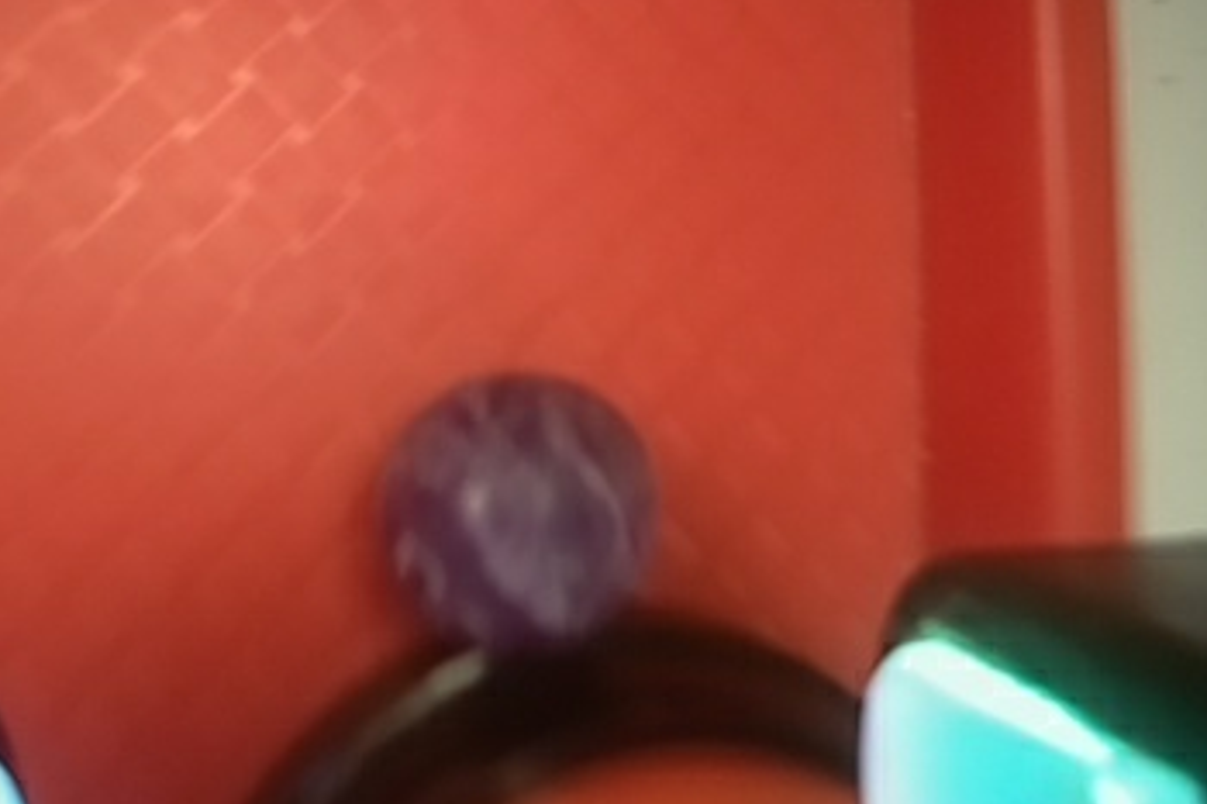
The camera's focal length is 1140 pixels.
The ball is approximately 2.4 centimetres in width.
The ball appears at a camera distance of 9.9 centimetres.
